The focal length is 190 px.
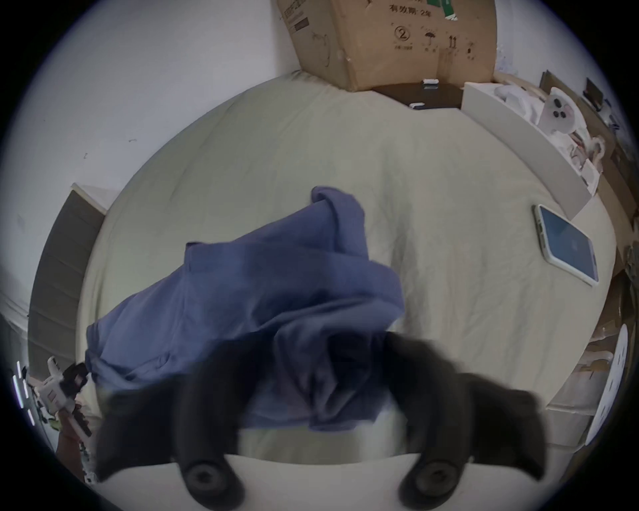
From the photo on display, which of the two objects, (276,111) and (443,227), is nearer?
(443,227)

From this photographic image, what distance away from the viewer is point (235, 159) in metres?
0.27

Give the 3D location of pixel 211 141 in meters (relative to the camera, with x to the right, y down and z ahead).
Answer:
(-0.264, -0.280, 0.357)

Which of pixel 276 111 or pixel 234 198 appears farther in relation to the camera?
pixel 276 111

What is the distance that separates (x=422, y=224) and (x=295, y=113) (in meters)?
0.32

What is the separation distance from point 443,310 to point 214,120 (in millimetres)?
750

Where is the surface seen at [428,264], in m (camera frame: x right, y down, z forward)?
(0.085, 0.007, 0.132)

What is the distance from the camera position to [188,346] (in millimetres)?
134

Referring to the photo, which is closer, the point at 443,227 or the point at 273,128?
the point at 443,227

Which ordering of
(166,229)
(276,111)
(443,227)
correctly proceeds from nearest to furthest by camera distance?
(443,227) → (166,229) → (276,111)

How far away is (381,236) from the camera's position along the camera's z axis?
15.1cm

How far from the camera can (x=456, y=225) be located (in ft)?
0.45

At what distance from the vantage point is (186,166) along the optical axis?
334mm

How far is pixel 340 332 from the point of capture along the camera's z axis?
101 millimetres

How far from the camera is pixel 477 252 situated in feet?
0.40

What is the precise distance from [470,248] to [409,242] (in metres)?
0.06

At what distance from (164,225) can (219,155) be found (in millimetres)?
165

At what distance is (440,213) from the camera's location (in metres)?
0.15

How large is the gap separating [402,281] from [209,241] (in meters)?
0.21

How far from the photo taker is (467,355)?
0.10 metres

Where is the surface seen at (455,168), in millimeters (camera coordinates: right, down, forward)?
(153, -98, 162)

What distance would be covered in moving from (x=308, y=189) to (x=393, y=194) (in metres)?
0.09

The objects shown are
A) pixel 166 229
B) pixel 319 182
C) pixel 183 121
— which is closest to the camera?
pixel 319 182
